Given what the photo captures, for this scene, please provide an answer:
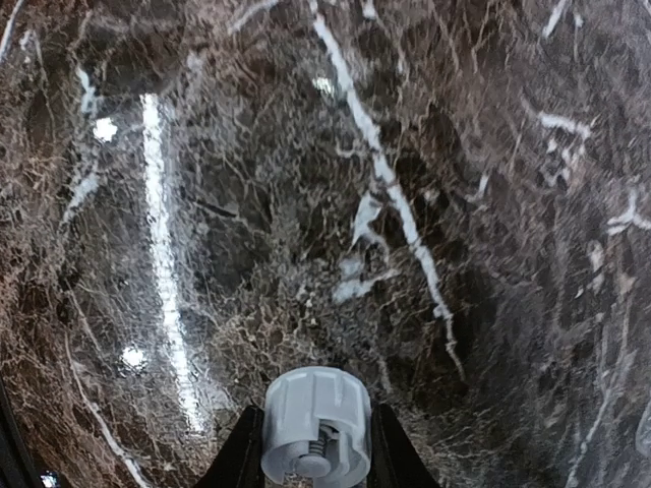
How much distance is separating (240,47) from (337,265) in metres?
0.10

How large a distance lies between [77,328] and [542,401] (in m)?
0.23

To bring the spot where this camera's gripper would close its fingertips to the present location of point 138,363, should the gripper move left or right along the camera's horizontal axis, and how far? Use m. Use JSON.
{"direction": "left", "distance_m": 0.078}

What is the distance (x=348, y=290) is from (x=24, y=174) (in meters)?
0.16

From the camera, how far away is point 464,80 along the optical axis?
0.448ft

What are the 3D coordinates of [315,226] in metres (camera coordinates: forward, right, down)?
(0.135, 0.000, -0.007)

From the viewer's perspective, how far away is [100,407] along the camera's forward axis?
13.2 cm

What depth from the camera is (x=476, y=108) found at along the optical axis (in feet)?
0.45

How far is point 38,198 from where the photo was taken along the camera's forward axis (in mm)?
127

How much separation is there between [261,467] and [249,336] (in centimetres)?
6.1

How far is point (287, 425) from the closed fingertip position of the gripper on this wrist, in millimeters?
16

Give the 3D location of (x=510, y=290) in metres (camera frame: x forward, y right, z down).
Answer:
(0.141, 0.088, 0.021)

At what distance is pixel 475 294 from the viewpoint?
0.14 m

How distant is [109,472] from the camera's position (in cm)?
13.3

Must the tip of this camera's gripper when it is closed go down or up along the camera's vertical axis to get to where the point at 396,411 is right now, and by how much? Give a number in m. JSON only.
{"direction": "down", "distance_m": 0.022}

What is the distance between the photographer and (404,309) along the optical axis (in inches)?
5.44

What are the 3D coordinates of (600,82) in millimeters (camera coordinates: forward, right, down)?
(141, 166, -95)

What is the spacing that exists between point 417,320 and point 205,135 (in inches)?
4.54

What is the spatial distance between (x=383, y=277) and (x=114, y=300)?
11.4 centimetres

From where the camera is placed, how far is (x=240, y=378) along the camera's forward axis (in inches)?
5.33

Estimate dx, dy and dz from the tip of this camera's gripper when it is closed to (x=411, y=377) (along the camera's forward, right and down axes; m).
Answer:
(0.046, 0.041, 0.005)

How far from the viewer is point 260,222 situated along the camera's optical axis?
5.27 inches
